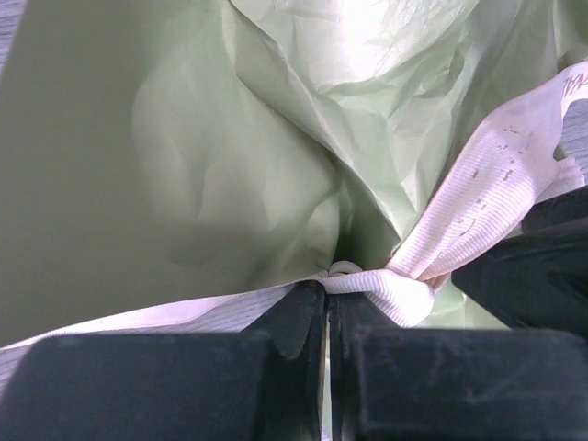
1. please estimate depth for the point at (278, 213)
0.13 meters
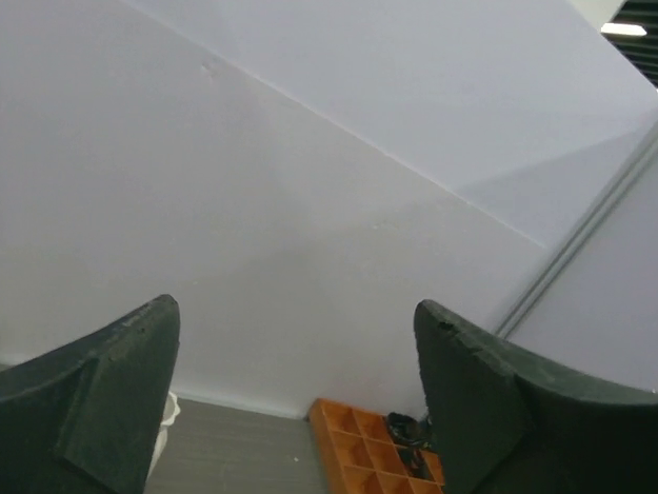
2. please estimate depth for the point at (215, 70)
0.63 meters
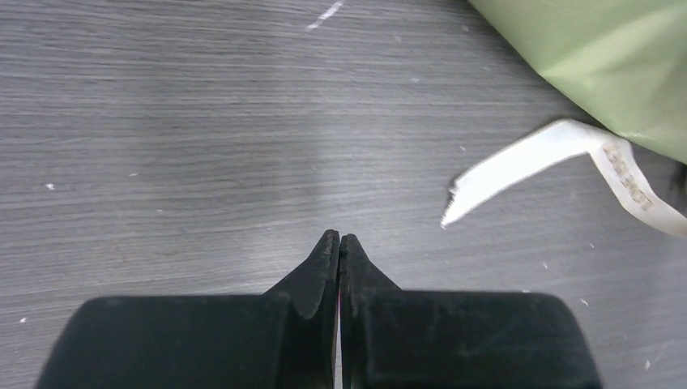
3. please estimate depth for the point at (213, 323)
0.03 meters
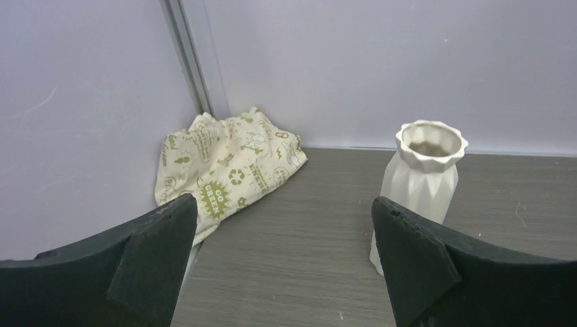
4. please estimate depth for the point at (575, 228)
0.47 meters
